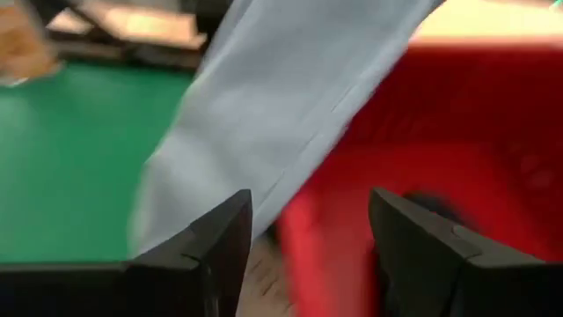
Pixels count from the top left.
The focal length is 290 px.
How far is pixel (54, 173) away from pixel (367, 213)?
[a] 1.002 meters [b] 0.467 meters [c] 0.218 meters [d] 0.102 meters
b
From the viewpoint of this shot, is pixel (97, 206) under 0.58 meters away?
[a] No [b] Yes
b
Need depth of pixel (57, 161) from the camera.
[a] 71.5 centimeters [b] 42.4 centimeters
b
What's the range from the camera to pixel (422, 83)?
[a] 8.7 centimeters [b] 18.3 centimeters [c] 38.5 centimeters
c
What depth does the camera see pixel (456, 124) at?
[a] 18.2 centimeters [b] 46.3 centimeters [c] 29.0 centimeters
b
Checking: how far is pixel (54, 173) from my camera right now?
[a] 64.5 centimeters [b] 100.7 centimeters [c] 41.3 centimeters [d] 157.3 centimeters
c
